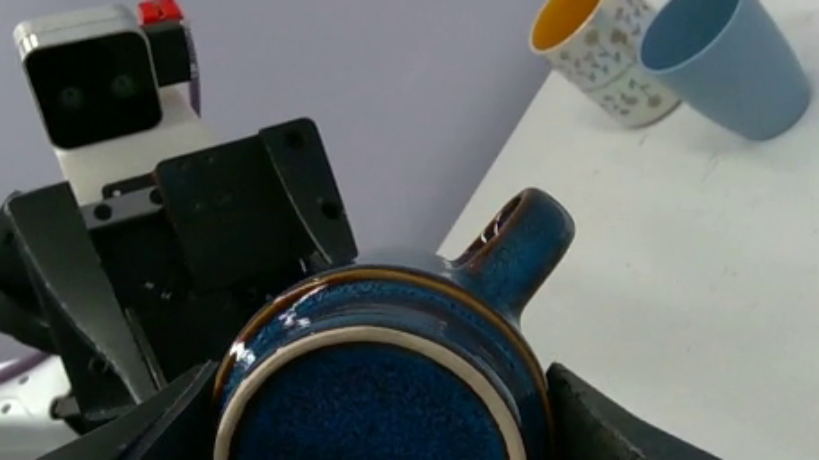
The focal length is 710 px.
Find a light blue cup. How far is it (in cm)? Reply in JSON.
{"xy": [715, 45], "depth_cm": 43.1}
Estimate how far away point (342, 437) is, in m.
0.108
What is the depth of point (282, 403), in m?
0.108
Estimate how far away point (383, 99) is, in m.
0.779
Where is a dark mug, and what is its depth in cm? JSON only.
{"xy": [383, 444], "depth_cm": 10.8}
